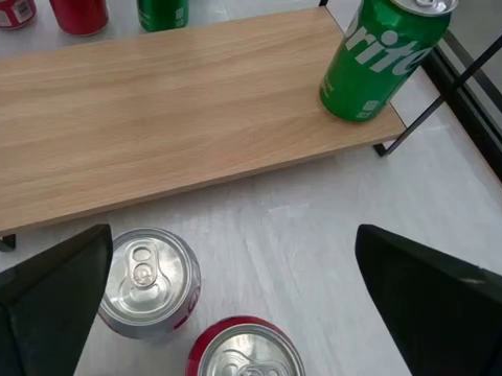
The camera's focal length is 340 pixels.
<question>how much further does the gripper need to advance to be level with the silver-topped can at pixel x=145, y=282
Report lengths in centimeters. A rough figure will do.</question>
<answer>6</answer>
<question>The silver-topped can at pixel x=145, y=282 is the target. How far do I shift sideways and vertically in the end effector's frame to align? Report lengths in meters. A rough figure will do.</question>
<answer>left 0.04, down 0.06</answer>
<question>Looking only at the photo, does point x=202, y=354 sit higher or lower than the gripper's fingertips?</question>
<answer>lower</answer>
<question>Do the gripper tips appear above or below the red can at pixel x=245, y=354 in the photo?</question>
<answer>above</answer>
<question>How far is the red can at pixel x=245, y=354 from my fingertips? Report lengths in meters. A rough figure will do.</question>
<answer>0.10</answer>
